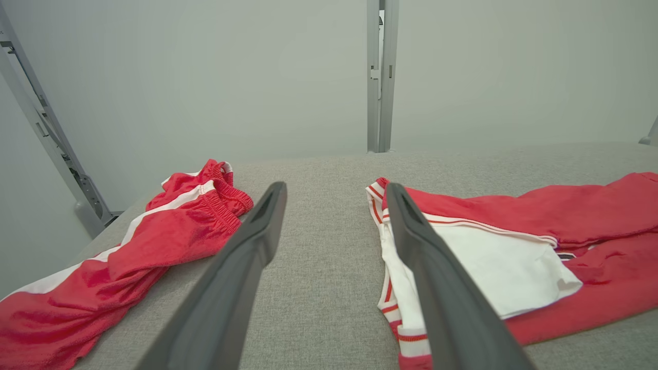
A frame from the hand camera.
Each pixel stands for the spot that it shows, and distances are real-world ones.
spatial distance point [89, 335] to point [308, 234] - 0.218 m
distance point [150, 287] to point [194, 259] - 0.048 m
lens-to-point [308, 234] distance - 0.301 m
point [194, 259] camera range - 0.257 m
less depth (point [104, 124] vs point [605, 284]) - point [605, 284]
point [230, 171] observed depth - 0.386 m
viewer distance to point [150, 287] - 0.245 m
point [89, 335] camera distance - 0.201 m
